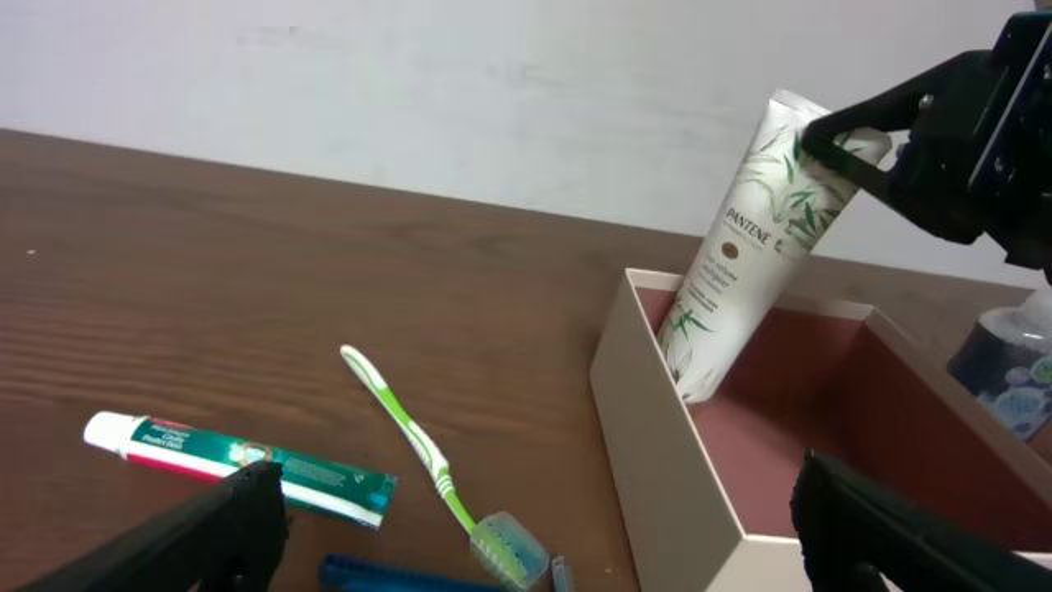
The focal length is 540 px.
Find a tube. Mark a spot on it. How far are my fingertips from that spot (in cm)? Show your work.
Where the fingertips would meet: at (524, 486), depth ≈ 9.5 cm
Tube: at (334, 487), depth ≈ 25.9 cm
Forward = object depth − fingertip depth = 25.9 − 9.5 = 16.4 cm
Right of the fingertips ≈ -9.4 cm
Down from the fingertips ≈ 5.9 cm
Distance = √(forward² + right² + down²) = √(16.4² + (-9.4)² + 5.9²) = 19.8 cm
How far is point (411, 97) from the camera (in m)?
0.54
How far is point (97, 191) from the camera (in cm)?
46.1
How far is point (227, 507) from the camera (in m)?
0.08
